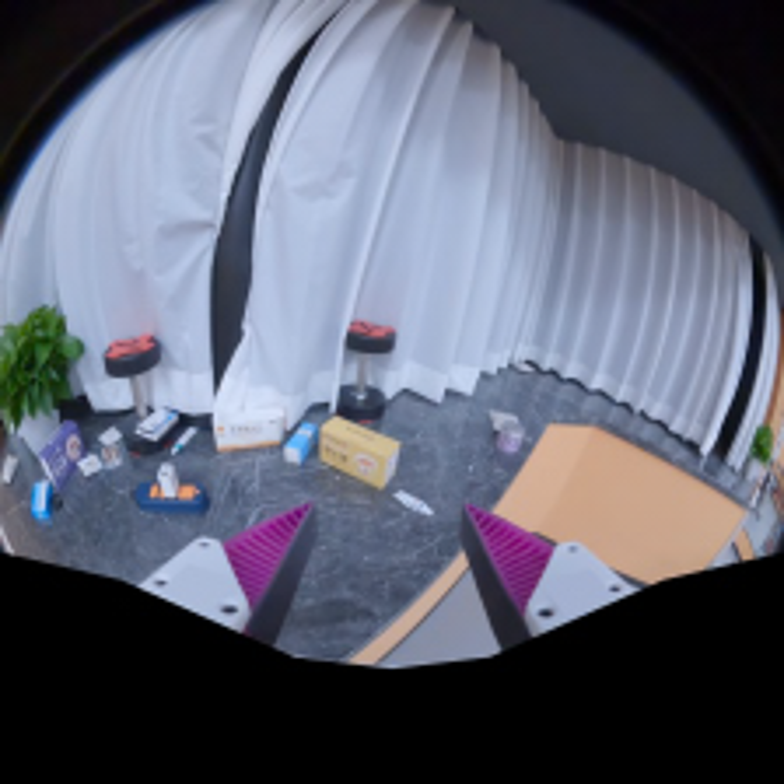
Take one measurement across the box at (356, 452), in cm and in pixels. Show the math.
Real size ≈ 10.5 cm
Edge pixels: (349, 471), (367, 429)
Apparent size = sqrt((367 - 349)^2 + (471 - 429)^2) = 46 px
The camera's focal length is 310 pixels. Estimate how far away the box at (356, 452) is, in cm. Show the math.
Depth = focal length * real size / apparent size = 310 * 10.5 / 46 = 70.8 cm
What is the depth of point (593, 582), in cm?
6.7
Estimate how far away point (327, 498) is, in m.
0.61
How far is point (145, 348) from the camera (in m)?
0.50
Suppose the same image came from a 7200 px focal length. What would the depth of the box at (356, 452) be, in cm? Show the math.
Depth = focal length * real size / apparent size = 7200 * 10.5 / 46 = 1643.5 cm
